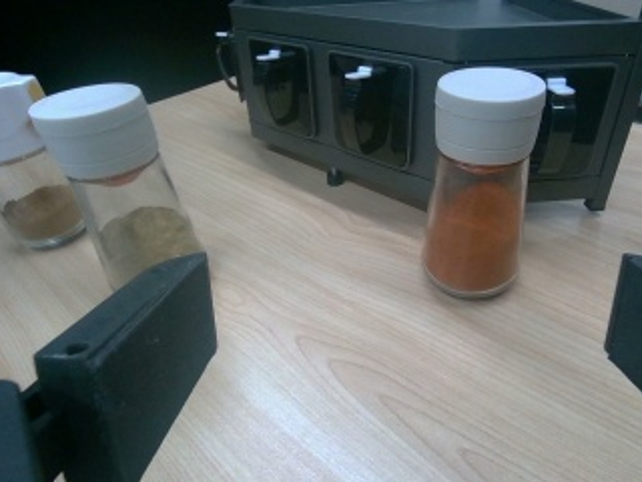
Question: With the gripper opened to 0.11 meters, will the orange-powder jar at pixel (478, 181) fit between the fingers?
A) Yes B) No
Answer: A

Question: Give me the depth of the dark angled rack.
A) 0.307 meters B) 0.620 meters
Answer: A

Question: How long is the orange-powder jar at pixel (478, 181) in actual size?
A) 0.145 meters B) 0.264 meters C) 0.878 meters D) 0.482 meters
Answer: A

Question: Is it the spouted-lid jar at pixel (9, 151) or the orange-powder jar at pixel (478, 181) that's closer to the camera?
A) the orange-powder jar B) the spouted-lid jar
Answer: A

Question: Any idea how far the brown-powder jar at pixel (117, 181) is from the orange-powder jar at pixel (478, 181)?
A) 0.211 meters B) 0.097 meters
Answer: A

Question: camera to the brown-powder jar at pixel (117, 181) distance pls
A) 0.461 meters B) 0.256 meters
Answer: B

